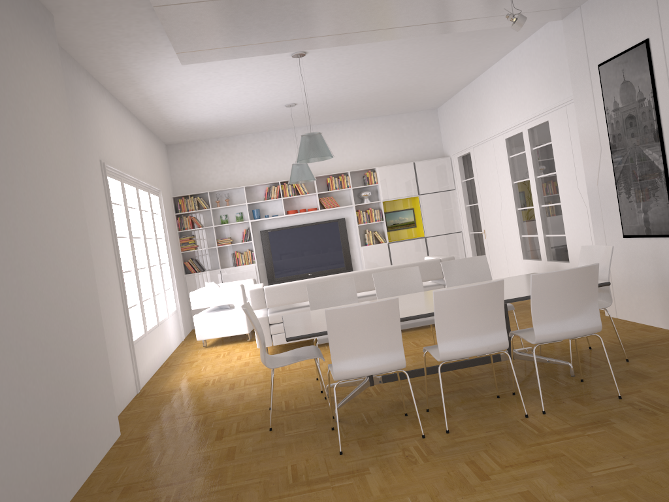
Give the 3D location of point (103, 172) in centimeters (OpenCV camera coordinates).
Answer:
(-246, -70, 617)

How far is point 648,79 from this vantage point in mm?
5174

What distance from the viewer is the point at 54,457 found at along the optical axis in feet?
11.3

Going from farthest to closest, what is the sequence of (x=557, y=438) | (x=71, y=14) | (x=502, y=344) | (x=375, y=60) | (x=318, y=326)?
1. (x=375, y=60)
2. (x=71, y=14)
3. (x=318, y=326)
4. (x=502, y=344)
5. (x=557, y=438)

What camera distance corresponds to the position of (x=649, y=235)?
18.1ft

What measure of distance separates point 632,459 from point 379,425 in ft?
5.38

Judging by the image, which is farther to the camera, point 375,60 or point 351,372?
point 375,60

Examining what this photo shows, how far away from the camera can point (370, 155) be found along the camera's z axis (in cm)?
1148

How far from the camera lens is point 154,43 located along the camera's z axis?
18.8 ft

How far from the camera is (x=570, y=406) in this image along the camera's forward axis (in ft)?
12.7

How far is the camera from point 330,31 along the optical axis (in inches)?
222

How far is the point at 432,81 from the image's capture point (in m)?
9.18

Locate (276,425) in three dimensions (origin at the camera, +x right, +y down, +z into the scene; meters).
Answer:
(-0.44, 1.42, 4.41)

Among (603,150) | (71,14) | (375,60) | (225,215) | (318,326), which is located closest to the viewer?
(318,326)

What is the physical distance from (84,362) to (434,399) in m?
2.62

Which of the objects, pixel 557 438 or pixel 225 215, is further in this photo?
pixel 225 215

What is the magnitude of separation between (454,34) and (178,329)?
6.00 meters

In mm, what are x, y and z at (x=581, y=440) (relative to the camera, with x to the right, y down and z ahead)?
(1409, 1154, 3309)

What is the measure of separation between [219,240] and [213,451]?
7.05 meters

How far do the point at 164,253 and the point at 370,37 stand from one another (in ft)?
16.8

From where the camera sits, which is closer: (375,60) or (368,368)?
(368,368)

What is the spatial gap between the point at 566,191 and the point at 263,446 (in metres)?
5.06

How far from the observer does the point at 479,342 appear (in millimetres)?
3764
